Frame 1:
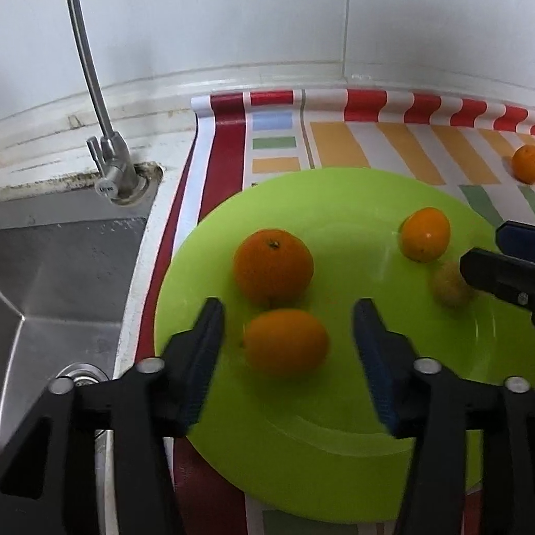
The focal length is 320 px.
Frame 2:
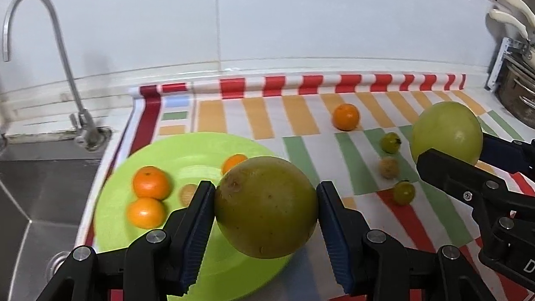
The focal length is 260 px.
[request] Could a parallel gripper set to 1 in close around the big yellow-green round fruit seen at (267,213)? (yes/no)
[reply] No
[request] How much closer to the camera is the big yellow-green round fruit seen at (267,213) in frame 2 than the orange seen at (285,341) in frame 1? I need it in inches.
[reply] 1.1 in
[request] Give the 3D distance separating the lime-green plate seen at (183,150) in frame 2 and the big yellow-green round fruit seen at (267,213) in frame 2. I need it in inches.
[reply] 9.7 in
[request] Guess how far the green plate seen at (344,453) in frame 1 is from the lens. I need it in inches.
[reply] 4.4 in
